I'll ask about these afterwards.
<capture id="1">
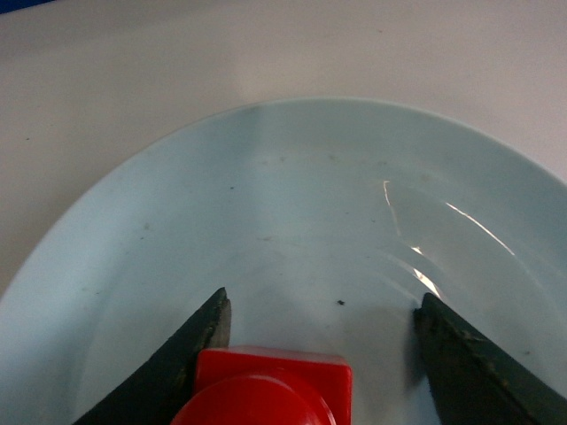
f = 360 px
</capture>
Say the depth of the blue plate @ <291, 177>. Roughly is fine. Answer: 12 cm
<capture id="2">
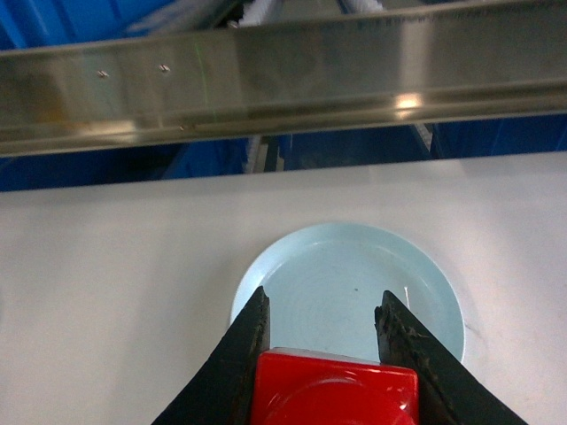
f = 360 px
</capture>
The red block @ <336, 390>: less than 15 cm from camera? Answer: yep
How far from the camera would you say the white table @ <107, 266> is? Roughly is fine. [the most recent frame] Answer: 37 cm
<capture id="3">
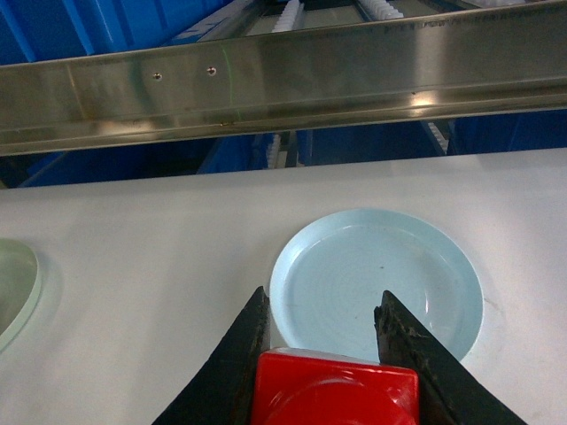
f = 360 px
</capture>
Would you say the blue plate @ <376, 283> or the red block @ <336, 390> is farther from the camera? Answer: the blue plate
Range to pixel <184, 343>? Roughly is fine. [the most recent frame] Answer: 32 cm
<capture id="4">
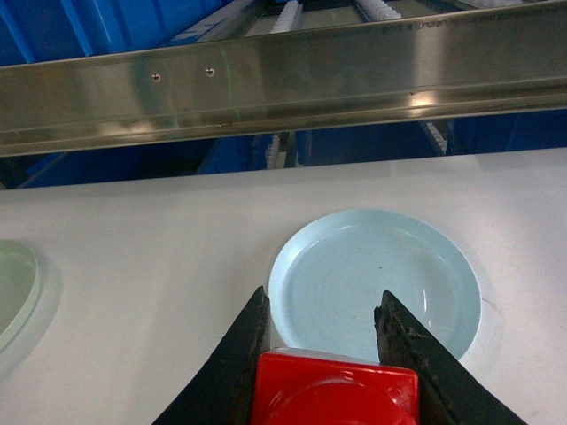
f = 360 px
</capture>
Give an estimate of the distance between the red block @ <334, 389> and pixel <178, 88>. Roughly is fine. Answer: 37 cm
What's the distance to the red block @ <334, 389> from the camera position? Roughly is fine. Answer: 7 cm
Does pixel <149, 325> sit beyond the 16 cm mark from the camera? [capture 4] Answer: yep
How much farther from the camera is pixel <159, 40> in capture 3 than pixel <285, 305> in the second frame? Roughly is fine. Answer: 10 cm
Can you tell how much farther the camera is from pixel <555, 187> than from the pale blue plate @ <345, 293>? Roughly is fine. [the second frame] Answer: 7 cm
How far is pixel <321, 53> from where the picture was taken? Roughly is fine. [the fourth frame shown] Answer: 33 cm
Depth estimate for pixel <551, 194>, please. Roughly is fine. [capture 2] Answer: 37 cm
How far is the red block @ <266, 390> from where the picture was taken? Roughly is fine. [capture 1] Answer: 6 cm
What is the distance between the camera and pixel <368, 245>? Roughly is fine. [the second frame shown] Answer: 34 cm
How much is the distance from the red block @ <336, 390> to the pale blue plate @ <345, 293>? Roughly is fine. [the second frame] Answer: 25 cm
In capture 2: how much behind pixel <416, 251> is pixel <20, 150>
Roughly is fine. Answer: 6 cm
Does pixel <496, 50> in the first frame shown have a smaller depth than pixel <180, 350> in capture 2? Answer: yep
